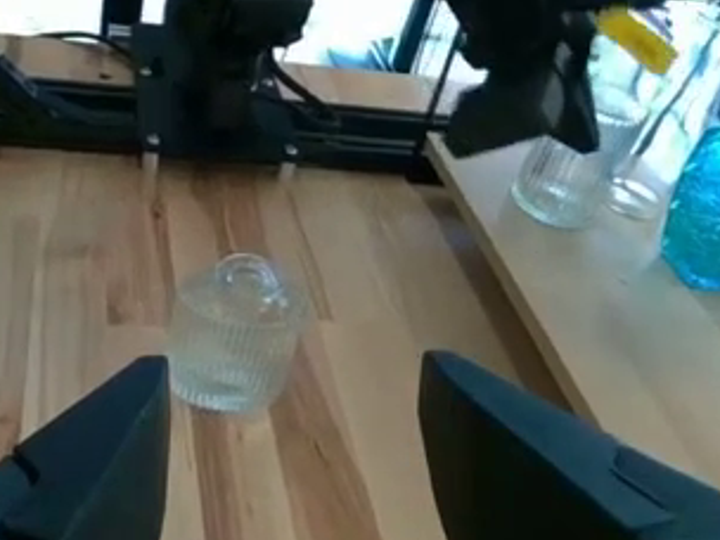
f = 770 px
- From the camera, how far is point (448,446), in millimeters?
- 96 millimeters.
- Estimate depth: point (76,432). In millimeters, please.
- 75 millimeters.
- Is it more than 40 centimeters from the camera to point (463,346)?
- Yes.
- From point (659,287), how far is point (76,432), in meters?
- 0.522 meters.
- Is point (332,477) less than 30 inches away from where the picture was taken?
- Yes.
